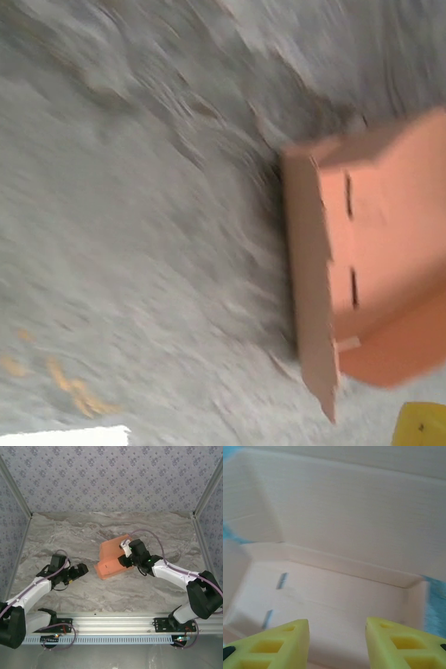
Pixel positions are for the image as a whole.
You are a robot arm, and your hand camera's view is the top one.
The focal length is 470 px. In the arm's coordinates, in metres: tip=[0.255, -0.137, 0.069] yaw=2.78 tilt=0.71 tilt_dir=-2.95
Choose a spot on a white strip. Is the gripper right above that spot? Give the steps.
White strip: pixel (31, 445)
Where the gripper would land: (49, 354)
Gap right in the image: about -0.007 m
Gap up in the image: about -0.027 m
Image right, in the arm's axes = (cos(yaw), sin(yaw)) = (cos(2.78), sin(2.78)) = (-0.935, 0.354)
Image up, in the arm's axes = (-sin(yaw), cos(yaw)) = (-0.354, -0.935)
Move = gap right * image right + gap up * image up = -0.007 * (-0.935, 0.354) + (-0.027) * (-0.354, -0.935) = (0.016, 0.023) m
Target = tip + move = (0.255, -0.137) + (0.016, 0.023) = (0.271, -0.114) m
Length of the move = sqrt(0.016^2 + 0.023^2) = 0.028 m
Lined up (within 0.02 m)? 0.028 >= 0.02, so no
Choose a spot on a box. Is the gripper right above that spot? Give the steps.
Box: pixel (406, 265)
Where the gripper would land: (49, 354)
Gap right in the image: about 0.207 m
Gap up in the image: about 0.011 m
Image right, in the arm's axes = (cos(yaw), sin(yaw)) = (cos(2.78), sin(2.78)) = (-0.935, 0.354)
Image up, in the arm's axes = (-sin(yaw), cos(yaw)) = (-0.354, -0.935)
Move = gap right * image right + gap up * image up = 0.207 * (-0.935, 0.354) + 0.011 * (-0.354, -0.935) = (-0.197, 0.063) m
Target = tip + move = (0.255, -0.137) + (-0.197, 0.063) = (0.058, -0.074) m
Length of the move = sqrt((-0.197)^2 + 0.063^2) = 0.207 m
Lined up (within 0.02 m)? 0.207 >= 0.02, so no
